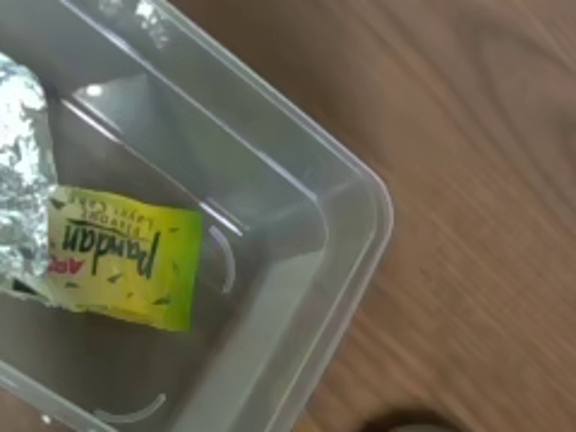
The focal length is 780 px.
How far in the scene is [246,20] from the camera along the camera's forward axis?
0.401m

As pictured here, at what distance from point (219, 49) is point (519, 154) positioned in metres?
0.241

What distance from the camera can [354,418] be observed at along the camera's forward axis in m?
0.372

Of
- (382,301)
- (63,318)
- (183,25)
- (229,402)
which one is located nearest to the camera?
(183,25)

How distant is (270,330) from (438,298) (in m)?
0.129

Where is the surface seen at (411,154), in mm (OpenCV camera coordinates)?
(66, -32, 424)

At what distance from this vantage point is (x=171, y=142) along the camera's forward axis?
34.2 cm

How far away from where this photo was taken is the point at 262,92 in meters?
0.281

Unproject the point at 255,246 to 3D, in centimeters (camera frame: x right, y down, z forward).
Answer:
(-1.5, 1.5, 36.5)

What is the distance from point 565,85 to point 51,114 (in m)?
0.310

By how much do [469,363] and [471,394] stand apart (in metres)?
0.016

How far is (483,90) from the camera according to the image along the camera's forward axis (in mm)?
458

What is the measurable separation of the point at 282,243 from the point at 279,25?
0.407ft

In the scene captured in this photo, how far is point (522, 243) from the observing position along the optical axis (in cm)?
44.3

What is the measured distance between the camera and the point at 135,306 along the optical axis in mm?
325

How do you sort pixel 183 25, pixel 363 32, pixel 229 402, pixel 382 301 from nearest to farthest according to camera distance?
pixel 183 25 → pixel 229 402 → pixel 382 301 → pixel 363 32

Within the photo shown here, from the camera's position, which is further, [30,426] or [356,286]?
[30,426]

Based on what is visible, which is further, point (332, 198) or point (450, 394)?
point (450, 394)

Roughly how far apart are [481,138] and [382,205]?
182mm

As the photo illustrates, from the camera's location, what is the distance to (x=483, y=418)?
40.4cm

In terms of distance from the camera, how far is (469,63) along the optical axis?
45.7 cm

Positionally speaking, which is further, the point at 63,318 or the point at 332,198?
the point at 63,318

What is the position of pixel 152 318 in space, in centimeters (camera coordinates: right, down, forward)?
(-5.7, 4.4, 32.7)
